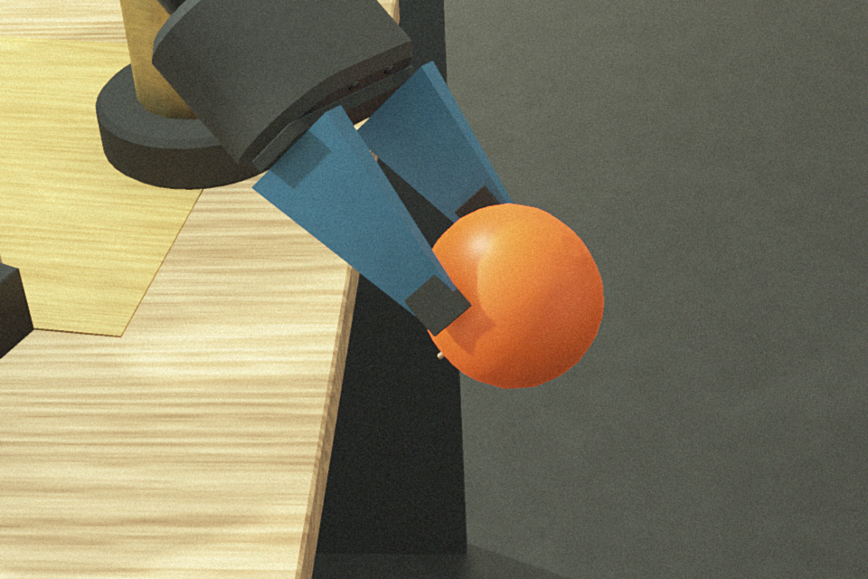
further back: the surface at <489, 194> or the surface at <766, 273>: the surface at <766, 273>
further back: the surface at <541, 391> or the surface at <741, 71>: the surface at <741, 71>
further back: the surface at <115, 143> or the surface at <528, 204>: the surface at <528, 204>
